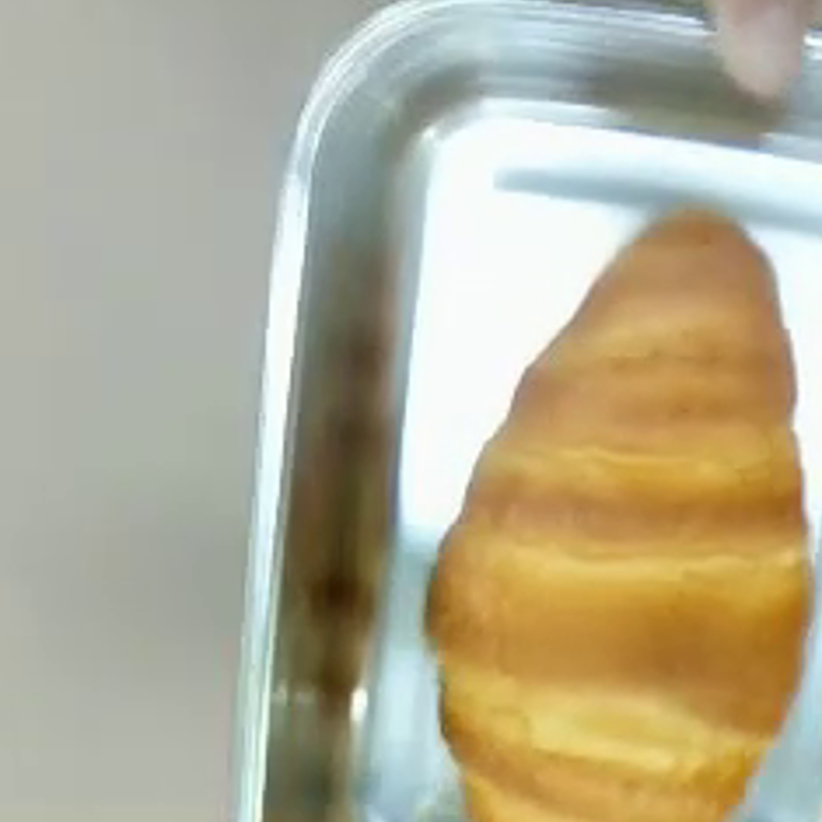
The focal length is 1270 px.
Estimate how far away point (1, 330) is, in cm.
25.4
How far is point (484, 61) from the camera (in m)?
0.198
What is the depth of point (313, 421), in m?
0.207
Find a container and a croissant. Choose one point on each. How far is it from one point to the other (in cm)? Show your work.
Container: at (494, 138), depth ≈ 22.4 cm
Croissant: at (617, 592), depth ≈ 20.4 cm
Offset in the image plane ≈ 8.5 cm
Depth offset = 22.4 - 20.4 = 2.0 cm
Straight-line distance = √(offset in the image plane² + depth offset²) = √(8.5² + 2.0²) = 8.7 cm
